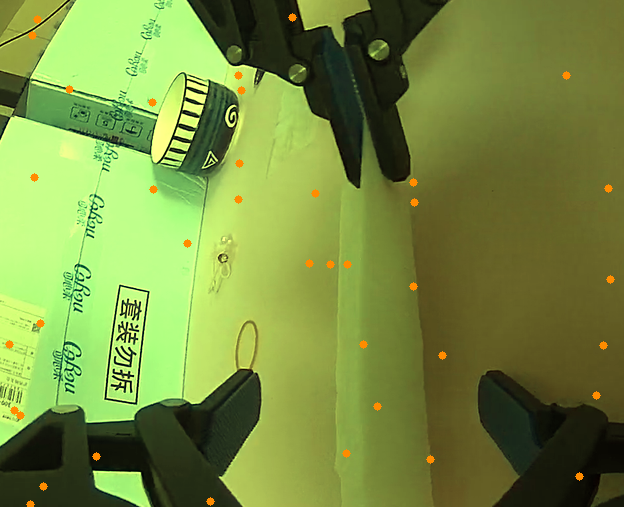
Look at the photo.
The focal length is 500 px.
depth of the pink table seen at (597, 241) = 136 millimetres.
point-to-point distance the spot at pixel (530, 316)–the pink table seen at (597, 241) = 34 millimetres.
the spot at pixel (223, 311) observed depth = 449 millimetres.
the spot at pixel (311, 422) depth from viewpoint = 264 millimetres.
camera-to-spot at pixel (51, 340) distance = 472 millimetres.
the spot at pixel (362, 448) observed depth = 149 millimetres.
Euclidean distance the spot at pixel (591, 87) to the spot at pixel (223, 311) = 367 millimetres.
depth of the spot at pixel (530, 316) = 153 millimetres.
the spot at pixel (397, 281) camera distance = 177 millimetres.
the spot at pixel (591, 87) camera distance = 149 millimetres.
